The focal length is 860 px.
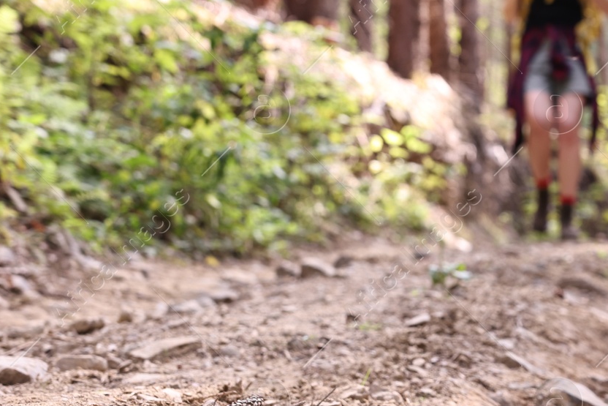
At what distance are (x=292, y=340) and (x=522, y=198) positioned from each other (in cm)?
799

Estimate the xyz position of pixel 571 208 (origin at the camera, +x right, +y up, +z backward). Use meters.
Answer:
(2.13, -0.04, -6.73)

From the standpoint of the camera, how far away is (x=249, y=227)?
6.10 metres

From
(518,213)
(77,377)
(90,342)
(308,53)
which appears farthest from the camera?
(518,213)

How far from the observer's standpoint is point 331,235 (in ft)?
22.6

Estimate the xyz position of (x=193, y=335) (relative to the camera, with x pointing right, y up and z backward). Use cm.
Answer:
(-46, -55, -365)

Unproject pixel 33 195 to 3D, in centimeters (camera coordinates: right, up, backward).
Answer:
(-156, 3, -528)

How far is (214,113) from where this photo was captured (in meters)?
6.39

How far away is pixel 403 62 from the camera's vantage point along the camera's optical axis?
35.3 ft

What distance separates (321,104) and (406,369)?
4.68m

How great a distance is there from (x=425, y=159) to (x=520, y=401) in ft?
20.2

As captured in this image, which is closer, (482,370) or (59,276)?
(482,370)

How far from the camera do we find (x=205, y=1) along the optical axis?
8.78 meters

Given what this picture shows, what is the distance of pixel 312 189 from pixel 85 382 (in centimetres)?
428

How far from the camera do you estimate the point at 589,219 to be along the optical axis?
37.2 feet

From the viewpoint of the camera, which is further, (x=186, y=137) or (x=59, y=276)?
(x=186, y=137)

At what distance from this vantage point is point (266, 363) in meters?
3.27

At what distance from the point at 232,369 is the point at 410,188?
561cm

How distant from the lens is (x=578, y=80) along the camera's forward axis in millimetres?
6159

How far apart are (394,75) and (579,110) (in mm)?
4314

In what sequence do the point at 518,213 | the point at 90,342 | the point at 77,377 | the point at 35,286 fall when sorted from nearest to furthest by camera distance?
the point at 77,377 → the point at 90,342 → the point at 35,286 → the point at 518,213

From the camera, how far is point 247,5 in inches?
371
